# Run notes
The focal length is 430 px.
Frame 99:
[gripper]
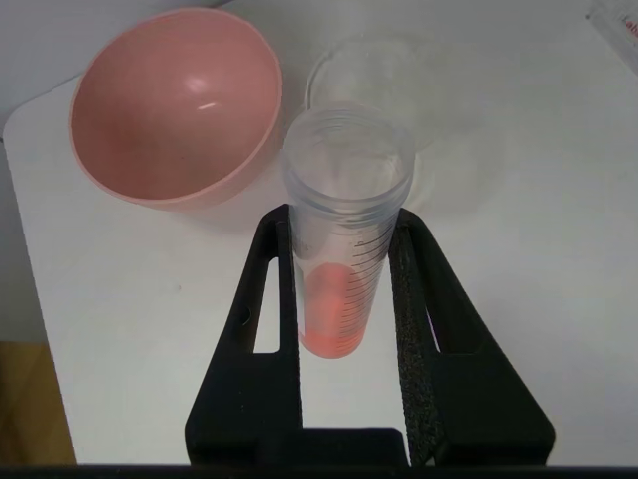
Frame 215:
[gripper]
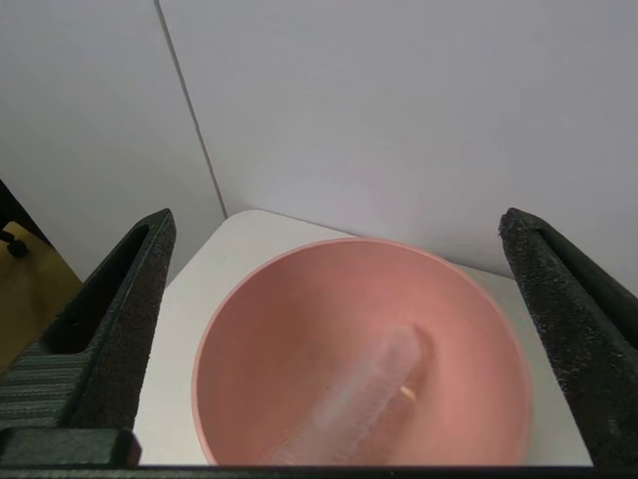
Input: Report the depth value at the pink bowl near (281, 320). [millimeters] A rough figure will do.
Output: approx. 260 mm
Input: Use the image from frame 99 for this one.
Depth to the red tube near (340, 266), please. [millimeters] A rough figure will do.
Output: approx. 120 mm
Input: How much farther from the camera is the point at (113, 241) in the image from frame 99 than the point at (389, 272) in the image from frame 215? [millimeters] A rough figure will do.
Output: 93 mm
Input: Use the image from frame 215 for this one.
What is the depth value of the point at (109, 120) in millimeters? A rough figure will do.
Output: approx. 388 mm
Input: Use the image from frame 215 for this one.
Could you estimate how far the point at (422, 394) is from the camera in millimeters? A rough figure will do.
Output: approx. 248 mm
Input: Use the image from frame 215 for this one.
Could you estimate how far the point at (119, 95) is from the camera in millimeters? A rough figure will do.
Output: approx. 357 mm
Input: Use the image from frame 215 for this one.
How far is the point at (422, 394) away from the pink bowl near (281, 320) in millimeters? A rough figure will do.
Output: approx. 92 mm
